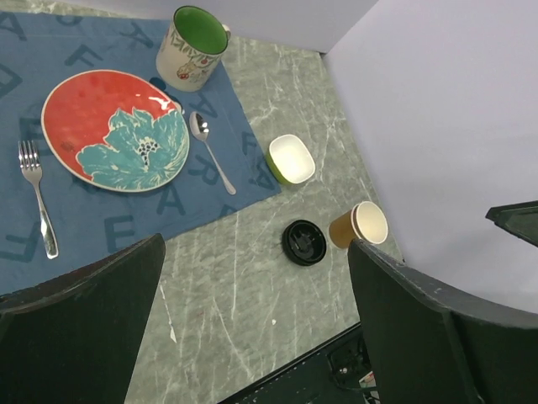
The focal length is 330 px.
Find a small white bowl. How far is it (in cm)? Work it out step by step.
Pixel: (290, 162)
Opposite edges: (276, 138), (303, 182)
Size in the image = √((303 - 276)² + (182 - 138)²) = 52 px
True size ≈ 10.4 cm
Distance = focal length × true size / size in the image = 330 × 10.4 / 52 = 66.0 cm
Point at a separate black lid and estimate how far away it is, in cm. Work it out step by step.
Pixel: (303, 239)
Opposite edges: (291, 224), (316, 262)
Size in the image = √((316 - 291)² + (262 - 224)²) = 45 px
True size ≈ 8.8 cm
Distance = focal length × true size / size in the image = 330 × 8.8 / 45 = 64.5 cm
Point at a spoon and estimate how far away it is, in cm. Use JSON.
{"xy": [198, 125], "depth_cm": 61.5}
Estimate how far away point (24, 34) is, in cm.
50.7
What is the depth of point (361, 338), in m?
0.657
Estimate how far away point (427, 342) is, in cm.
7.5
